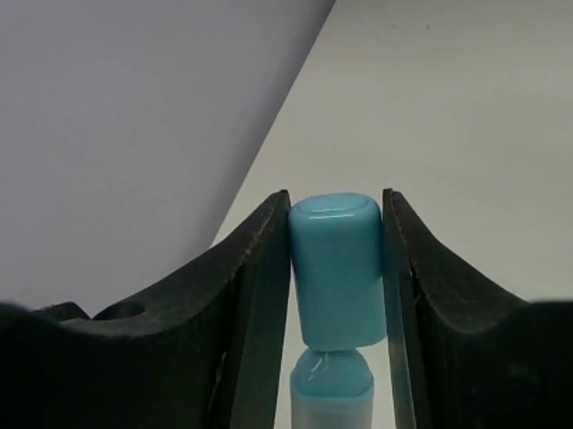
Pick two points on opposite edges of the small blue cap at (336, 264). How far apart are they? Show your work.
Real size ≈ 4.2 cm
Opposite edges: (334, 195), (340, 349)
Apparent size = √((340 - 334)² + (349 - 195)²) = 154 px
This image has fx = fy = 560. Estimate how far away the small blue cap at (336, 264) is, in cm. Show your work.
Depth = focal length · real size / apparent size = 560 · 4.2 / 154 = 15.3 cm
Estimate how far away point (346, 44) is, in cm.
70.7
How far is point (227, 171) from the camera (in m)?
0.686
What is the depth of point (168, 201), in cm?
63.1
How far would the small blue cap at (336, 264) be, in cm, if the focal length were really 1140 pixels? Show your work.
Depth = focal length · real size / apparent size = 1140 · 4.2 / 154 = 31.1 cm
